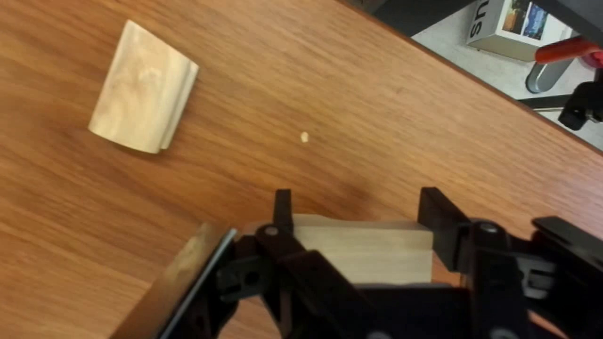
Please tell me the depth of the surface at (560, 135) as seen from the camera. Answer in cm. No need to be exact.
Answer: 21
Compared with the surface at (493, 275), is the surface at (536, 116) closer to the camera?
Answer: No
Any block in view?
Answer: Yes
